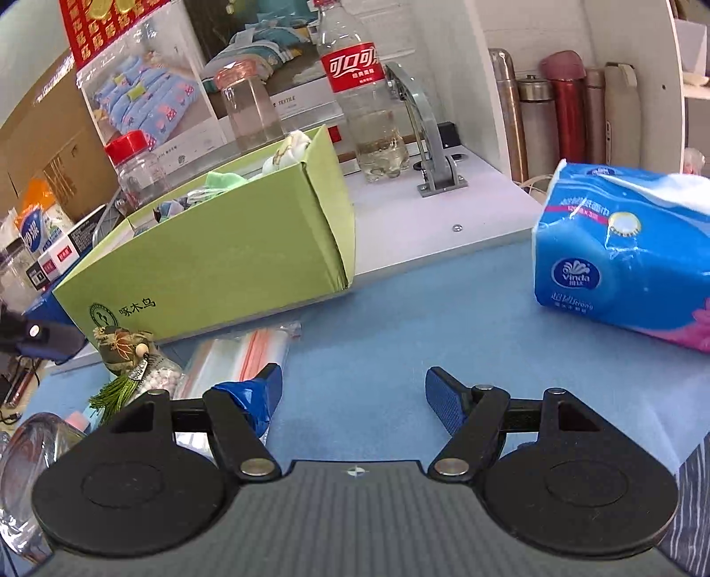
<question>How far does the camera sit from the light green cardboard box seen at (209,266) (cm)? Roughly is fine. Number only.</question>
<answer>21</answer>
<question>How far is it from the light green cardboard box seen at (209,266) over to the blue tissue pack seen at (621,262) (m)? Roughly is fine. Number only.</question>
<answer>0.24</answer>
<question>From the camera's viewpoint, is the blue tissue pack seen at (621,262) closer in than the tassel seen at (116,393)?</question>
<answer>Yep</answer>
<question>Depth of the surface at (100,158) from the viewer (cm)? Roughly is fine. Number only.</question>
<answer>42</answer>
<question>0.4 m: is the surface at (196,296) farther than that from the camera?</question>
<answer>Nope</answer>
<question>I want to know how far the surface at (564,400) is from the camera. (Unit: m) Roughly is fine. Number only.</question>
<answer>0.08</answer>
